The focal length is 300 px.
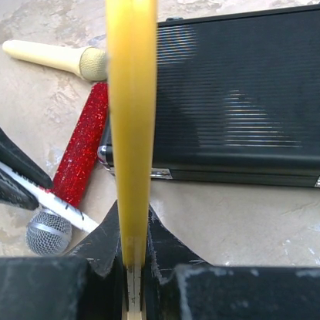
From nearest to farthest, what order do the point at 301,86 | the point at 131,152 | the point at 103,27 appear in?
the point at 131,152
the point at 301,86
the point at 103,27

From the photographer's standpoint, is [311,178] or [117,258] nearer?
[117,258]

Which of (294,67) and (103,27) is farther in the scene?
(103,27)

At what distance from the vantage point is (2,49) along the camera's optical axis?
56.3 centimetres

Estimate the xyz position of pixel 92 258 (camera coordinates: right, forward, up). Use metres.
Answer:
(-0.018, 0.077, -0.026)

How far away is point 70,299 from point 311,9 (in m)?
0.407

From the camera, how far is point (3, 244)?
36.5cm

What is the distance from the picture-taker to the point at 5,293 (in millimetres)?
30

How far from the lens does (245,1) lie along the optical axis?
1.541 ft

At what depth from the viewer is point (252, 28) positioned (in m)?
0.357

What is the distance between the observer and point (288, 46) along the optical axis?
332mm

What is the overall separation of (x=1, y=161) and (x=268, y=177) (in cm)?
23.3

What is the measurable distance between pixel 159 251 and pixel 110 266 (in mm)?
17

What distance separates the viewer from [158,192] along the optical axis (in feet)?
1.150

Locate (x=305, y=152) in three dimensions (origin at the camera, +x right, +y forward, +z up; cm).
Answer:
(12.6, 27.3, 0.6)

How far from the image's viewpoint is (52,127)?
438 mm

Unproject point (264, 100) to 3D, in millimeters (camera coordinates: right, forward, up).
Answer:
(101, 307, 59)

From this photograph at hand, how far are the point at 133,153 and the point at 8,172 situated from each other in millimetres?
156

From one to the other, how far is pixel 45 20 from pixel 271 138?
498 mm

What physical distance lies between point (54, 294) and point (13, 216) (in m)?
0.398

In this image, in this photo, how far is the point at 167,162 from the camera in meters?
0.305

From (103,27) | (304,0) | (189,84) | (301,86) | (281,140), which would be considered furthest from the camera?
(103,27)
